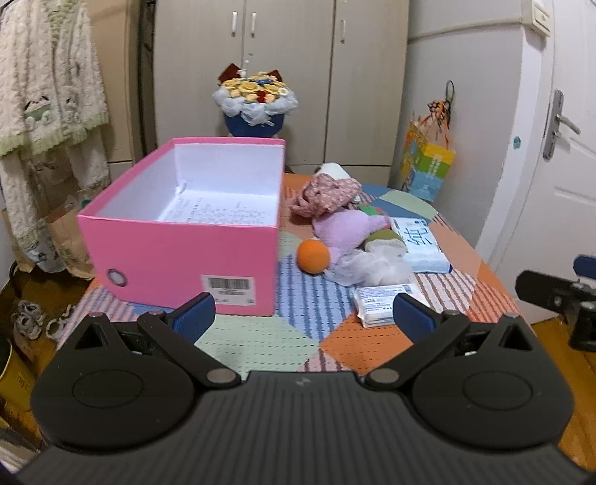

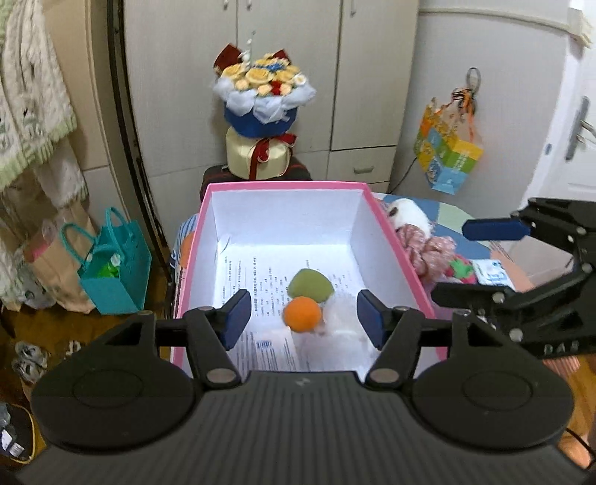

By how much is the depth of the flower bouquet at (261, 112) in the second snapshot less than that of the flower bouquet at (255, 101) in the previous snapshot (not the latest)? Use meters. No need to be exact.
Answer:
0.14 m.
